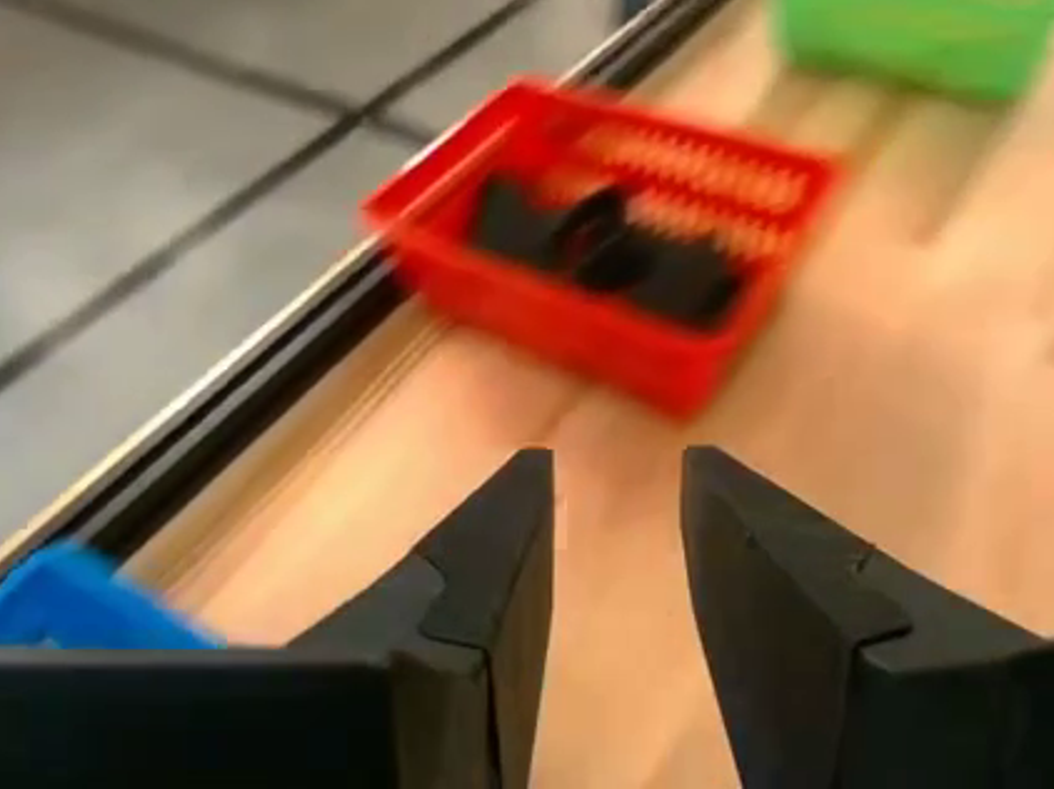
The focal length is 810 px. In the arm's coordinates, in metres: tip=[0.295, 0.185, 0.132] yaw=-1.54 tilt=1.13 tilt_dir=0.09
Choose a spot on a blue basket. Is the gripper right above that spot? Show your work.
Blue basket: at (63, 602)
Where the gripper would land: below the image
Gap right in the image: about -0.154 m
Gap up in the image: about 0.038 m
Image right, in the arm's axes = (cos(yaw), sin(yaw)) = (cos(-1.54), sin(-1.54)) = (0.031, -1.000)
Image up, in the arm's axes = (-sin(yaw), cos(yaw)) = (1.000, 0.031)
Move = gap right * image right + gap up * image up = -0.154 * (0.031, -1.000) + 0.038 * (1.000, 0.031) = (0.033, 0.155) m
Goal = tip + move = (0.295, 0.185) + (0.033, 0.155) = (0.328, 0.340) m
Distance to move = sqrt(0.033^2 + 0.155^2) = 0.158 m
Lined up (within 0.02 m)? 0.158 >= 0.02, so no
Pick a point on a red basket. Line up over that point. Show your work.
Red basket: at (608, 228)
Where the gripper would land: below the image
Gap right in the image: about -0.002 m
Gap up in the image: about 0.196 m
Image right, in the arm's axes = (cos(yaw), sin(yaw)) = (cos(-1.54), sin(-1.54)) = (0.031, -1.000)
Image up, in the arm's axes = (-sin(yaw), cos(yaw)) = (1.000, 0.031)
Move = gap right * image right + gap up * image up = -0.002 * (0.031, -1.000) + 0.196 * (1.000, 0.031) = (0.196, 0.008) m
Goal = tip + move = (0.295, 0.185) + (0.196, 0.008) = (0.491, 0.193) m
Distance to move = sqrt(0.196^2 + 0.008^2) = 0.196 m
Lined up before the move (within 0.02 m)? 0.196 >= 0.02, so no
